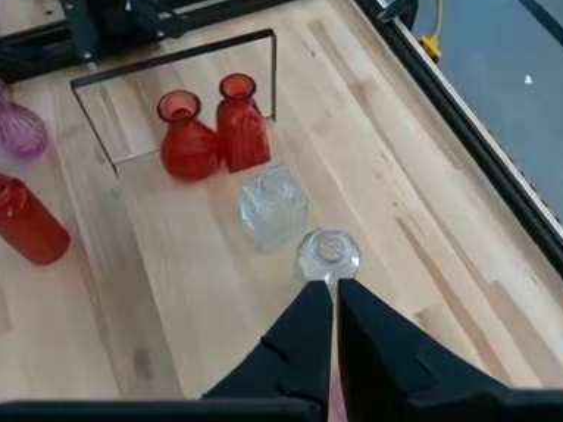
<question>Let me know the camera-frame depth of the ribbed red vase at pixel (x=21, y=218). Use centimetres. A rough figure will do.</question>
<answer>The camera is 46 cm from the ribbed red vase at pixel (x=21, y=218).</answer>
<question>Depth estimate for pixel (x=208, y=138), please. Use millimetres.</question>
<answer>Approximately 508 mm.</answer>
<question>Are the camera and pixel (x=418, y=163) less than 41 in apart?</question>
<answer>yep</answer>
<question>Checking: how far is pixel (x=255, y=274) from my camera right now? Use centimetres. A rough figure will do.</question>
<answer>Looks like 50 cm.</answer>
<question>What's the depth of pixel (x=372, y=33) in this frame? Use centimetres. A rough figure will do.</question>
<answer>Maybe 73 cm.</answer>
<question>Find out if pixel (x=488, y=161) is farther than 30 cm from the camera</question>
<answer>yep</answer>
